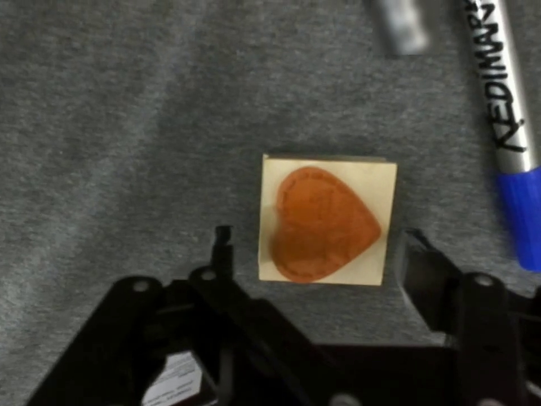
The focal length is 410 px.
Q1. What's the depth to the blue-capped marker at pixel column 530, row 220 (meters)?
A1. Around 0.178 m

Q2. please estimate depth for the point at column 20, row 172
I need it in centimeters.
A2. Around 17.5 cm

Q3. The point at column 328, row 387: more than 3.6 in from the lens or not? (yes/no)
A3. No

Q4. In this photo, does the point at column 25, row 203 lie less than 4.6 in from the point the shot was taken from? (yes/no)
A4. No

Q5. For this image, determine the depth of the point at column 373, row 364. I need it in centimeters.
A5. Around 9.0 cm

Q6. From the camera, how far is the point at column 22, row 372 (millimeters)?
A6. Around 201 mm

